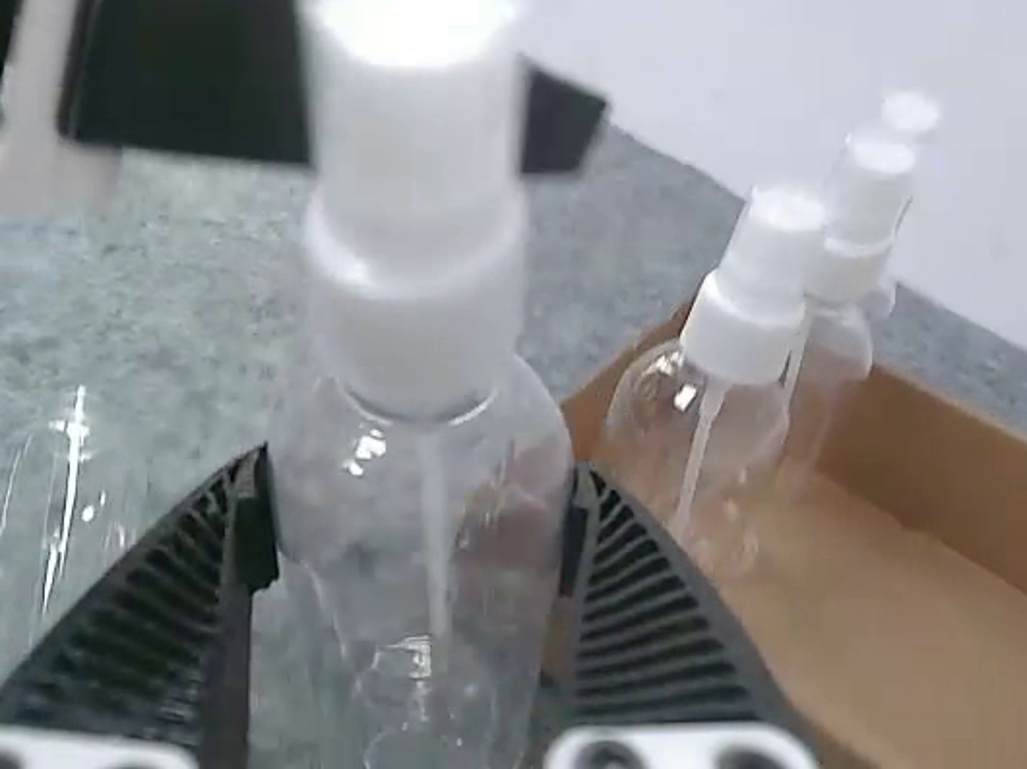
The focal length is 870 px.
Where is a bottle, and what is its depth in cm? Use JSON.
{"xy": [694, 434], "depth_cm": 20.6}
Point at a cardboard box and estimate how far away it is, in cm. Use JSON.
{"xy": [888, 603], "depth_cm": 28.2}
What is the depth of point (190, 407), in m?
0.296
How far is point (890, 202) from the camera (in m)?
0.205
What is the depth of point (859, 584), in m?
0.287
